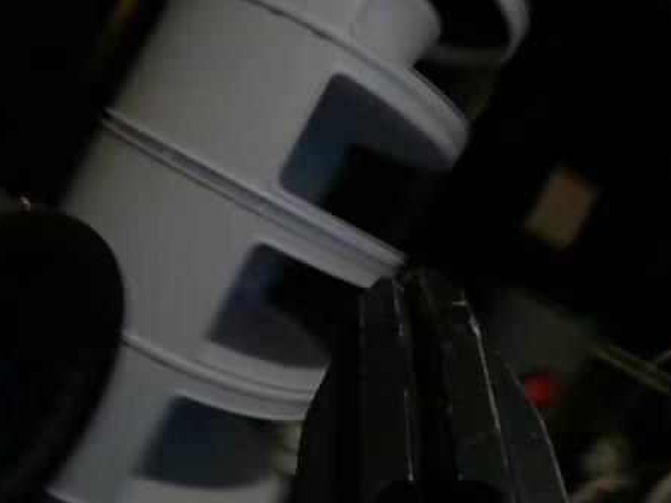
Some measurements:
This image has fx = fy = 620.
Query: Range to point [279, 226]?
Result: Around 36.8 cm.
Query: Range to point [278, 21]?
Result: Around 38.0 cm.
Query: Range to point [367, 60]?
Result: Around 38.2 cm.
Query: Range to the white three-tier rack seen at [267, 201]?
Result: Around 36.3 cm.
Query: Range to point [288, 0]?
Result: Around 38.2 cm.
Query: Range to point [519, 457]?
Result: Around 6.9 cm.
